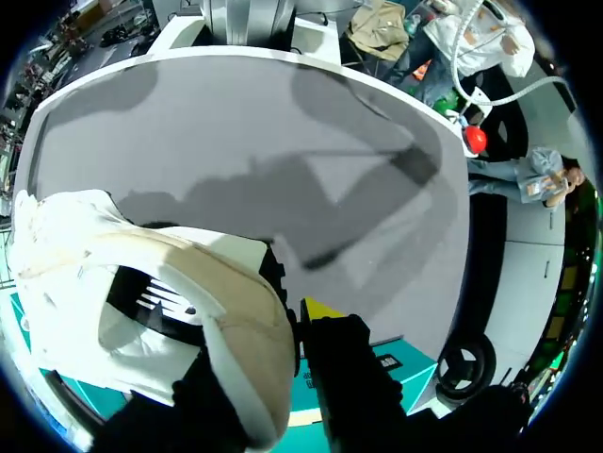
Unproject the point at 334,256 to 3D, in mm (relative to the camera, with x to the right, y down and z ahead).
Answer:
(71, 54, 352)

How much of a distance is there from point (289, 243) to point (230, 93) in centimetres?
29.8

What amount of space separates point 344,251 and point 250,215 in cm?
17.9

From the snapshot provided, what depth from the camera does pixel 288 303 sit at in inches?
13.08

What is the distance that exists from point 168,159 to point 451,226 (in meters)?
0.695

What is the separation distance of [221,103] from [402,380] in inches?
24.05

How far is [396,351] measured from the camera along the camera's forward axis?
0.349 m

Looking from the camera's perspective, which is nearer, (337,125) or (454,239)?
(337,125)

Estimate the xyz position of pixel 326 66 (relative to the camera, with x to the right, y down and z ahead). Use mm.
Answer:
(70, -364, 344)

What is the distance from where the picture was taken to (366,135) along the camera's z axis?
1.199ft

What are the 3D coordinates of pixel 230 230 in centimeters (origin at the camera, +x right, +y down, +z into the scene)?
(-10.4, 0.7, 30.8)

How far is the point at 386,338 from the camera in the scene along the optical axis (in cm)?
39.3

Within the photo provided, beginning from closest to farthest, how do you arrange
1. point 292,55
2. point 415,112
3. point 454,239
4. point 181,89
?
1. point 181,89
2. point 292,55
3. point 415,112
4. point 454,239

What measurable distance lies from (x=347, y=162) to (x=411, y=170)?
0.583 ft

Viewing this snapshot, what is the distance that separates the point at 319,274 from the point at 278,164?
0.665 ft

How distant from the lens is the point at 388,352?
0.350 m

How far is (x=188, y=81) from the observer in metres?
0.276

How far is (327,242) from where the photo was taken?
348mm

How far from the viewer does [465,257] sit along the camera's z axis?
1.557 ft

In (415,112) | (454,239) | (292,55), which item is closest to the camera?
(292,55)

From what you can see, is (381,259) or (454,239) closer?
(381,259)

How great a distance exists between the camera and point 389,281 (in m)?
0.386
